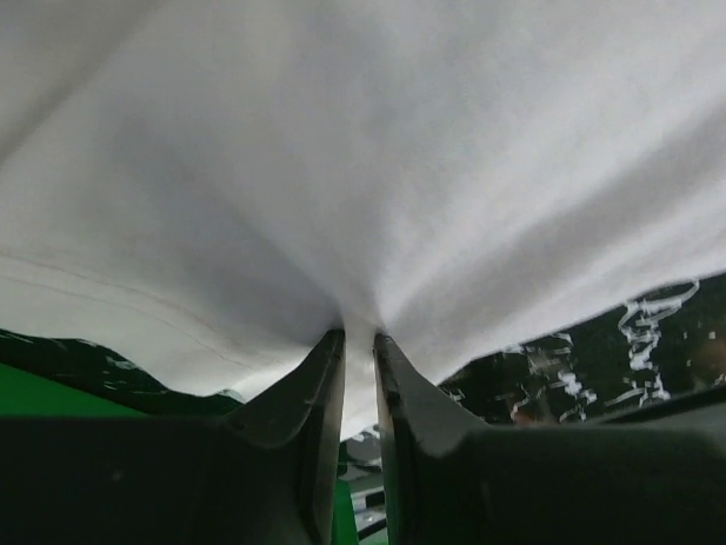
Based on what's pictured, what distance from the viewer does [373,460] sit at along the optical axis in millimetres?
291

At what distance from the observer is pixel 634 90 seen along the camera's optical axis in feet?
0.32

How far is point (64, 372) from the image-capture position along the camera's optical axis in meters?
0.15

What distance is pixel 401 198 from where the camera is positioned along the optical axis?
11.0 cm

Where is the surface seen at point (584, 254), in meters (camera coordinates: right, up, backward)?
(0.065, 0.005, -0.134)

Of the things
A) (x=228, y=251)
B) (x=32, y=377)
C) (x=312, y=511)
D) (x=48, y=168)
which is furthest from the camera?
(x=32, y=377)

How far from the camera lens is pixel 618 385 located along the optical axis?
9.42 inches

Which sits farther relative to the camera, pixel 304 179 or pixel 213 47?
pixel 304 179

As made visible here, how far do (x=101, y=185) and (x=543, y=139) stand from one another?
0.10 meters

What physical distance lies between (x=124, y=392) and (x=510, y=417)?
0.650 feet

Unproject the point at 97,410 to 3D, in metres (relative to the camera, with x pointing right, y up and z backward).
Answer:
(-0.096, -0.050, -0.164)

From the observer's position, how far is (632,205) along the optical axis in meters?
0.12

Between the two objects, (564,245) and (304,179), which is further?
(564,245)

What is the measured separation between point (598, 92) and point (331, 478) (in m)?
0.10

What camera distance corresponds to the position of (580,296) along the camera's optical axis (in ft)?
0.49

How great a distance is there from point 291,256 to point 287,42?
56 mm

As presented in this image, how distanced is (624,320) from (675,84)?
0.11 m

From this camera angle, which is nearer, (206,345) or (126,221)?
(126,221)

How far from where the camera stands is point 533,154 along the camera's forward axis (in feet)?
0.35

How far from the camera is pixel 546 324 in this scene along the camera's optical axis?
6.27 inches

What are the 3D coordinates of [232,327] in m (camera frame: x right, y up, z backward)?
(-0.043, -0.018, -0.150)

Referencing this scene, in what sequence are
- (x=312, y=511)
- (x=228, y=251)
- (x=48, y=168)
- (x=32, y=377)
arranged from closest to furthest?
(x=312, y=511), (x=48, y=168), (x=228, y=251), (x=32, y=377)

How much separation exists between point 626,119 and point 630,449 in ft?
0.31
